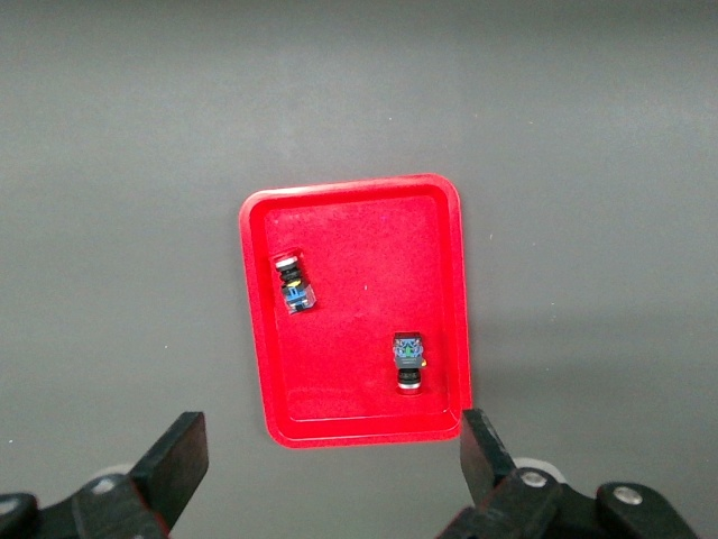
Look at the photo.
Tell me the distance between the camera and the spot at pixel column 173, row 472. around 12.5 centimetres
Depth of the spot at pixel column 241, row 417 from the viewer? around 59.4 centimetres
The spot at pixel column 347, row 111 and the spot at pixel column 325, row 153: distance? around 5.6 centimetres
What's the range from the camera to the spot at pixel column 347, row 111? around 53.0 centimetres
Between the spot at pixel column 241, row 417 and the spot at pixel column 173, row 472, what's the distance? around 50.1 centimetres
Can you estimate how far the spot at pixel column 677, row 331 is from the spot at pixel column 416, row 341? around 33.1 centimetres
